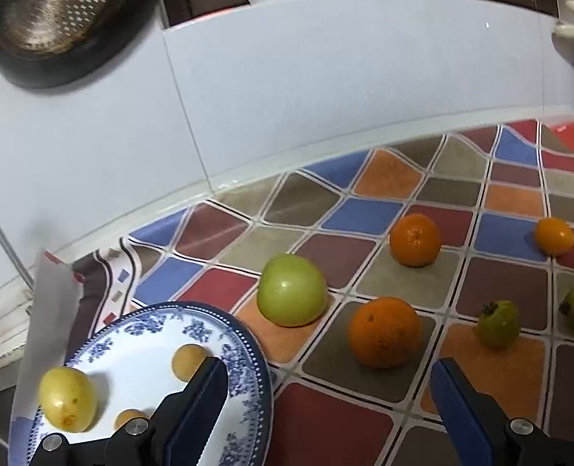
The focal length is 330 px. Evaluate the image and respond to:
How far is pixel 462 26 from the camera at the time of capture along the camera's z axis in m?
0.35

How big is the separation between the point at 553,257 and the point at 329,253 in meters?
0.20

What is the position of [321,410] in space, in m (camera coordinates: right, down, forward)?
(0.017, 0.098, 0.161)

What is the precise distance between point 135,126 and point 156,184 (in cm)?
7.5

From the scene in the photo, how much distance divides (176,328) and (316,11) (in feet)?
1.17

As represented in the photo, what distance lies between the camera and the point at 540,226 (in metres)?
0.21

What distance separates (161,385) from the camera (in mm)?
200

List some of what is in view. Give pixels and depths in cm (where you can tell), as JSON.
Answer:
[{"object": "pan", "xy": [62, 6]}, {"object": "blue-and-white plate", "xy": [248, 393], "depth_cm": 17.0}, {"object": "yellow fruit", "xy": [66, 400], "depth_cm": 16.3}, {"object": "green apple", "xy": [292, 290], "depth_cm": 20.3}]

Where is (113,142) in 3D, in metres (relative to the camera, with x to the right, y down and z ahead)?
(-0.199, -0.108, 0.326)

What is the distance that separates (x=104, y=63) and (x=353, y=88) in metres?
0.29

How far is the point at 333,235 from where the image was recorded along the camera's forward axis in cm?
31.1

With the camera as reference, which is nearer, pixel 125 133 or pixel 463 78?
pixel 125 133

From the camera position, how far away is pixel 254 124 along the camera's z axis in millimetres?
361

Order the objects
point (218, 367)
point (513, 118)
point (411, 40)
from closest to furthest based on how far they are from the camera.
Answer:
point (218, 367)
point (411, 40)
point (513, 118)

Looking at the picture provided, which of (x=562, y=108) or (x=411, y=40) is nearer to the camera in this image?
(x=411, y=40)

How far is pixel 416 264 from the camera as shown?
0.23 metres

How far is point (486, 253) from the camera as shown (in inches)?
9.16

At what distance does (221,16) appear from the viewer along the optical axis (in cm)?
29.4
